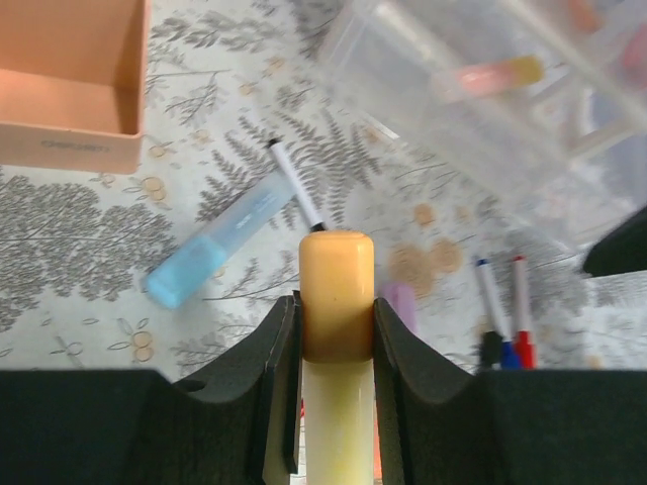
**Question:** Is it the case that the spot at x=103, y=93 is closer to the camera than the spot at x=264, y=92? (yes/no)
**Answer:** Yes

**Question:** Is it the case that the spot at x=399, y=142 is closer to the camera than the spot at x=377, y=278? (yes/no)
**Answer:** No

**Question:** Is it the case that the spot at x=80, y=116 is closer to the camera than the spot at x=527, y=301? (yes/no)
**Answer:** Yes

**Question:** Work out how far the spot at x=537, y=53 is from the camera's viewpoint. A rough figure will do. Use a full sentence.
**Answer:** The picture puts the spot at x=537, y=53 at a depth of 355 millimetres.

